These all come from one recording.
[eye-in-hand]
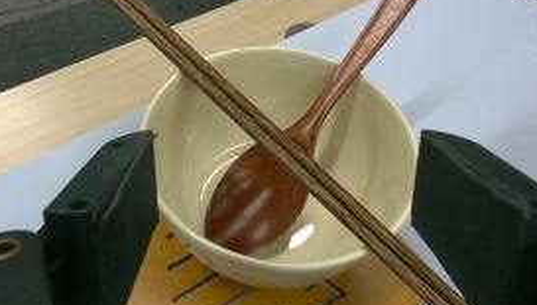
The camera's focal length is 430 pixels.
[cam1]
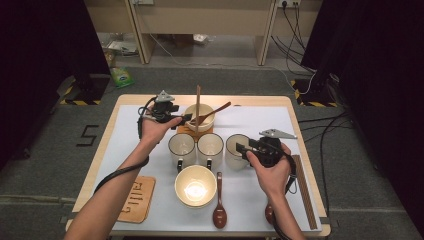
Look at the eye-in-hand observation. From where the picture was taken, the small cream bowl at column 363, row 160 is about 22.4 centimetres away.
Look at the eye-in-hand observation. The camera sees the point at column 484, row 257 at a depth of 6.8 centimetres.
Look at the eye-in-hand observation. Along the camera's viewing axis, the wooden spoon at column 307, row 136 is 20.9 centimetres out.
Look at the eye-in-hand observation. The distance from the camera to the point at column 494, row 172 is 7.1 centimetres.
